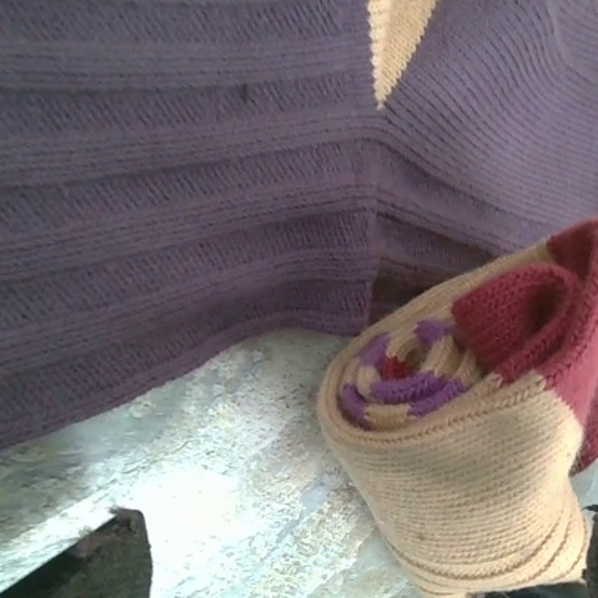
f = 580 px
Prompt: Which way, rightward or leftward in the camera's view, must the purple tan-toed sock at pixel column 188, row 176 be slid to knock into the rolled tan sock at pixel column 483, row 412?
Response: rightward

Prompt: Should I advise someone starting from the rolled tan sock at pixel column 483, row 412 to search to the left in the image for the purple tan-toed sock at pixel column 188, row 176?
Response: yes

